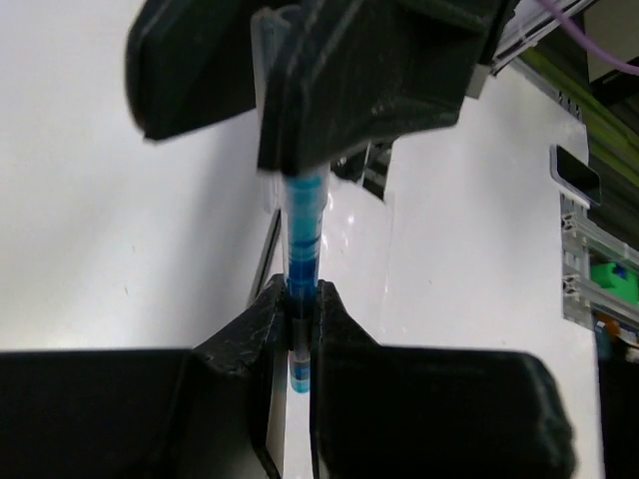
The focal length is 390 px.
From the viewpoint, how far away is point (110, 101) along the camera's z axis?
1.246ft

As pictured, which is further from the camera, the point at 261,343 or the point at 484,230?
the point at 484,230

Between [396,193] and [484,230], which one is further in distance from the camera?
[484,230]

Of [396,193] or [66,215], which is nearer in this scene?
[66,215]

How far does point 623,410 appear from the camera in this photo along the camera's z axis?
660 mm

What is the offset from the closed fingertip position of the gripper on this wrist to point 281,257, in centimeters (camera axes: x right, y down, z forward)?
(-3.5, -0.1, 27.4)

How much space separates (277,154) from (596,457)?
2.532 feet

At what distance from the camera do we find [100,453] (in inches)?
1.16

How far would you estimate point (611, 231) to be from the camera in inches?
98.67

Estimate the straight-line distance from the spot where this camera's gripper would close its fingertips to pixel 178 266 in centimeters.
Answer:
25.8

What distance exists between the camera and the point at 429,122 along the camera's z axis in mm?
106

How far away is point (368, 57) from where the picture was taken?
0.076 metres

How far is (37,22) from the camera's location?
0.365 meters

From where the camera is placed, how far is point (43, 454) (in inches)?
1.15

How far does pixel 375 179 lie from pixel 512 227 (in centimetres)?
27.2

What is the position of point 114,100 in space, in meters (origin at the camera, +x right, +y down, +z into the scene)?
(-0.202, -0.140, 0.382)

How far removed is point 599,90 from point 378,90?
3.645 meters

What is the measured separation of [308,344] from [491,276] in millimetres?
564

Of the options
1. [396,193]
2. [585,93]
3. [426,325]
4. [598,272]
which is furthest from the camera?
[585,93]

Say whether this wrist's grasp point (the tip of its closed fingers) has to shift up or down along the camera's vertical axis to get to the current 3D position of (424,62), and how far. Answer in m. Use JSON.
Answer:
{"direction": "up", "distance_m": 0.063}

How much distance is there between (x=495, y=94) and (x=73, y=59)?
65.5cm

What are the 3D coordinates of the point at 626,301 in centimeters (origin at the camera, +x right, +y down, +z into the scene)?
(56.2, 10.8, 71.0)

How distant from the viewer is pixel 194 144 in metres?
0.410

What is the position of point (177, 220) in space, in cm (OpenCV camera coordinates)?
(-13.9, -2.3, 38.3)

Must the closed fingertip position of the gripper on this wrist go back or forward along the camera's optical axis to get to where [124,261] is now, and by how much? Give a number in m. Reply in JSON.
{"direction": "forward", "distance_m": 0.202}

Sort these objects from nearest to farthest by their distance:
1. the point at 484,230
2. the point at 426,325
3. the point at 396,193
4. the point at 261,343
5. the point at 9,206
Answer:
the point at 261,343 → the point at 9,206 → the point at 426,325 → the point at 396,193 → the point at 484,230

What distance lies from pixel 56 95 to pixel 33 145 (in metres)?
0.055
